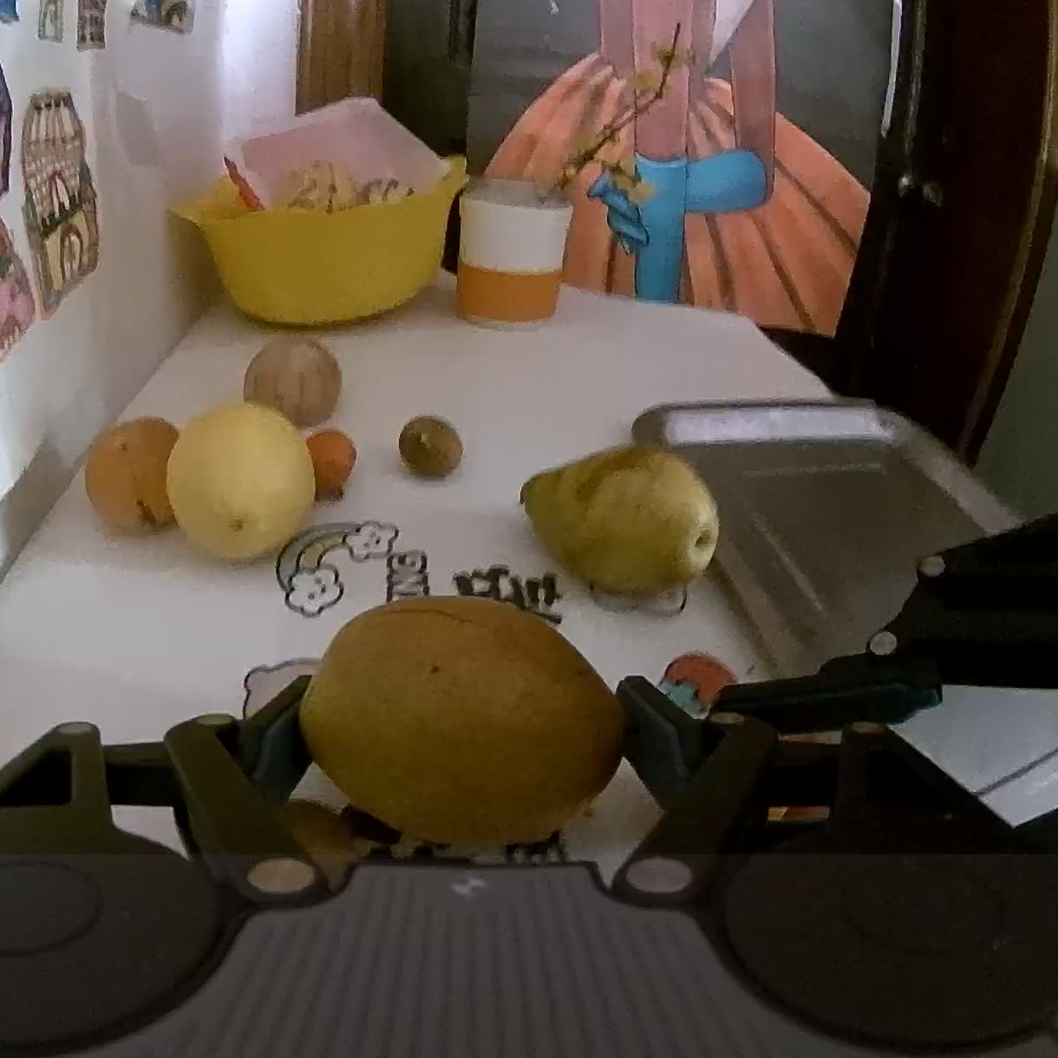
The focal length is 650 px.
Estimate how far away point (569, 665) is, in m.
0.12
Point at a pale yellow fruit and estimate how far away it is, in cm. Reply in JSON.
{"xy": [240, 480], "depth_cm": 20.2}
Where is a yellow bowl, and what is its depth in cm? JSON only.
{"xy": [327, 253], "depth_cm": 36.7}
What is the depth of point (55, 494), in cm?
25.0
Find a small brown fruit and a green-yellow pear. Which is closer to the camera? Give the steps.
Small brown fruit: pixel (431, 446), depth ≈ 27.2 cm
Green-yellow pear: pixel (626, 518), depth ≈ 20.1 cm
Depths: 20.1 < 27.2
Answer: green-yellow pear
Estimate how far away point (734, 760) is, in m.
0.09
